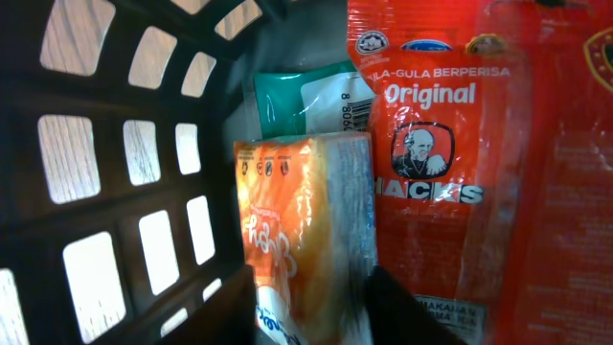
Prompt: what is distance of the surface at 363,36 to the camera
Report lengths in inches. Tell me briefly.
Response: 3.9 inches from the camera.

Prompt: Give me the range from the camera to the surface at 67,85. Report lengths in inches. Tell me briefly.
Response: About 2.9 inches.

Prompt: Verify: the surface at 170,83 has smaller depth from the camera than the surface at 62,280. True or false?
Response: False.

